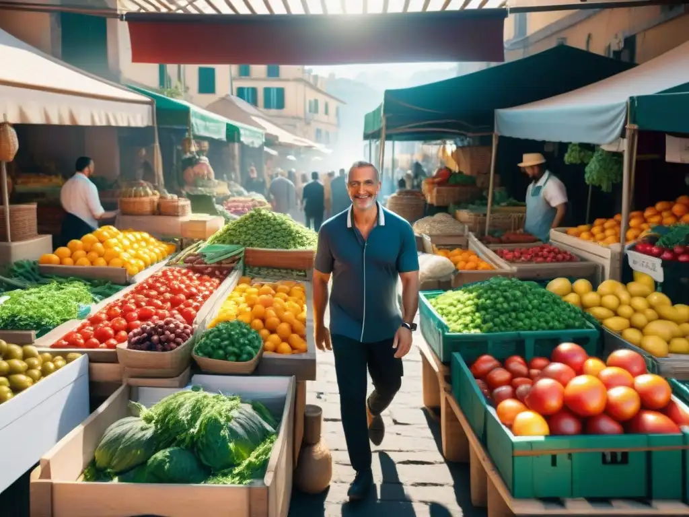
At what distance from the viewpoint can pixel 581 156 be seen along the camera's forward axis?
30.9 ft

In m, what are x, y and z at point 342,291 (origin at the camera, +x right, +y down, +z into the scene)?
(-0.01, 0.20, 4.01)

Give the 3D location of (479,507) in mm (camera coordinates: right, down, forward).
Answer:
(822, 1516, 4078)

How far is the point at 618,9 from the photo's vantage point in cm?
1111

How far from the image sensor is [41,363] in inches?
165

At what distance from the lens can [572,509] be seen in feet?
10.2

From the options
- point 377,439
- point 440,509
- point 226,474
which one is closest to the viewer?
point 226,474

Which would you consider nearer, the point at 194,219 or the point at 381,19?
the point at 381,19

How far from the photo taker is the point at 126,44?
16609mm

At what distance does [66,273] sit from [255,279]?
1.94m

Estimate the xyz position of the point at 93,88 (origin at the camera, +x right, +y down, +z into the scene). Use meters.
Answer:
(-2.79, -1.89, 7.44)

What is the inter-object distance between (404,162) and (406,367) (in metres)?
32.7

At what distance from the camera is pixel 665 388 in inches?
139

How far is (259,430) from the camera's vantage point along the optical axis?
3.61m

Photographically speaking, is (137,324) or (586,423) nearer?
(586,423)

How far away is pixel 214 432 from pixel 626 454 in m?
2.02

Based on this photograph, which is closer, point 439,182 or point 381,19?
point 381,19

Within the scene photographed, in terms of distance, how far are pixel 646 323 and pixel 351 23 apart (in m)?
3.55

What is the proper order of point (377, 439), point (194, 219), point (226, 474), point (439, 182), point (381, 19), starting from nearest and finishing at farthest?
point (226, 474) → point (377, 439) → point (381, 19) → point (194, 219) → point (439, 182)

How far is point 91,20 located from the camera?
51.0ft

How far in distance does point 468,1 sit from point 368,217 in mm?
2959

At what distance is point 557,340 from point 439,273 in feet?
10.4

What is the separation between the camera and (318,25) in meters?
6.04
